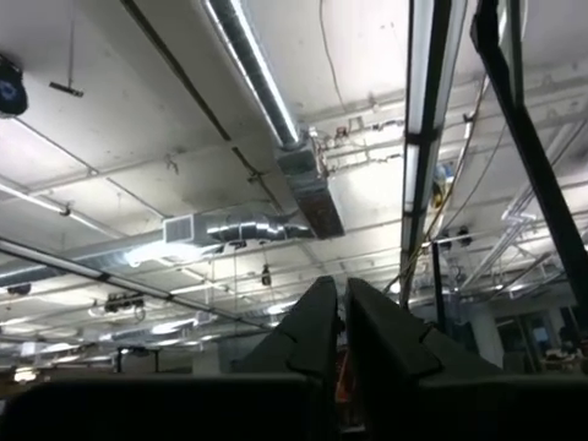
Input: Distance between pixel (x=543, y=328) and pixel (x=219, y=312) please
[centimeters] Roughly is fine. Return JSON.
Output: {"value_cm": 380}
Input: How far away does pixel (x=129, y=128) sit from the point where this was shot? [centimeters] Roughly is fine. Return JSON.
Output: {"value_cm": 238}
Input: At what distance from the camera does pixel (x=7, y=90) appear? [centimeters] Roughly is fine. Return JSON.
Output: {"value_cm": 192}
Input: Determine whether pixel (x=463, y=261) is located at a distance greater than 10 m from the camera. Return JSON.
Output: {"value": false}
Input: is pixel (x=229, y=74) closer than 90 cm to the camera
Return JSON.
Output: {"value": false}
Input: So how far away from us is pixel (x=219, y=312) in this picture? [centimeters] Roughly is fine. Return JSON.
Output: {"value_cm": 488}
